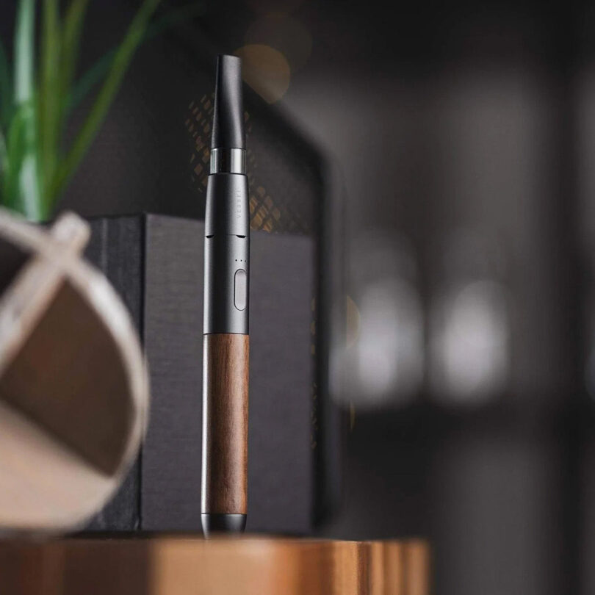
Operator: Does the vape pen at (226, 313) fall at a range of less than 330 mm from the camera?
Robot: no
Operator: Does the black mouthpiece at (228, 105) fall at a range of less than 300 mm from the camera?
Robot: no
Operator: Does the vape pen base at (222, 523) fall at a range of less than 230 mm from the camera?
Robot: no
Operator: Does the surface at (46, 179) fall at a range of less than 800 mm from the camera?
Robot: yes
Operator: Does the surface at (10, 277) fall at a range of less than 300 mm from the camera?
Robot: no
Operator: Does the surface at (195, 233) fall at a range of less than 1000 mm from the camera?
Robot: yes
